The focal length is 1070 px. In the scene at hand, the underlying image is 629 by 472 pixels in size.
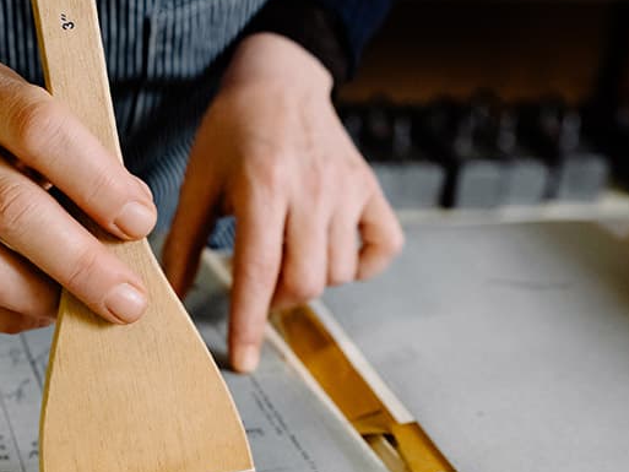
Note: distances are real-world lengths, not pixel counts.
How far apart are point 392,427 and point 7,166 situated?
26cm

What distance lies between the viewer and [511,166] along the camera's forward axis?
5.51 ft

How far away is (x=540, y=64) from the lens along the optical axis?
221 cm

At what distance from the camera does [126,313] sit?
1.51 feet

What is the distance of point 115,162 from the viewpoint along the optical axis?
0.46 metres

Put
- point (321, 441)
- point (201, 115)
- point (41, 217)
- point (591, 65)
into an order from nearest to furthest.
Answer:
point (41, 217), point (321, 441), point (201, 115), point (591, 65)

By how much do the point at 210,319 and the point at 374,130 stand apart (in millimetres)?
1003

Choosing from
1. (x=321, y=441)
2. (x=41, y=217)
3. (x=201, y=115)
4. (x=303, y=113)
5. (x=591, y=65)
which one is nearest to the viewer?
(x=41, y=217)

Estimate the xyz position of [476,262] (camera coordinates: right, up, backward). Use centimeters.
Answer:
(11, -2, -79)

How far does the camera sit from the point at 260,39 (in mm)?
793

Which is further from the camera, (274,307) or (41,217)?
(274,307)

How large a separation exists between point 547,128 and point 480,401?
1.24 metres

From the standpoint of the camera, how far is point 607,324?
28.6 inches

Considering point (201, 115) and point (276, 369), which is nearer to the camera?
point (276, 369)

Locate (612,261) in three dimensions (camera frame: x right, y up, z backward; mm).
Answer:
(213, -21, -814)

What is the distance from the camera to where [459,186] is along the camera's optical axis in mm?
1649

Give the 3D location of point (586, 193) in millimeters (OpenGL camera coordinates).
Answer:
(426, 64, -1793)

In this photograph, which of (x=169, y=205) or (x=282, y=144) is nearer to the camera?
(x=282, y=144)

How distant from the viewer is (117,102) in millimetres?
824

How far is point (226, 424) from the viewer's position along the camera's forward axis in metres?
0.47

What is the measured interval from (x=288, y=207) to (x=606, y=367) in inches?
8.5

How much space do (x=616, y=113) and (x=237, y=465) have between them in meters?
1.71

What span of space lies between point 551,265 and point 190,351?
15.5 inches
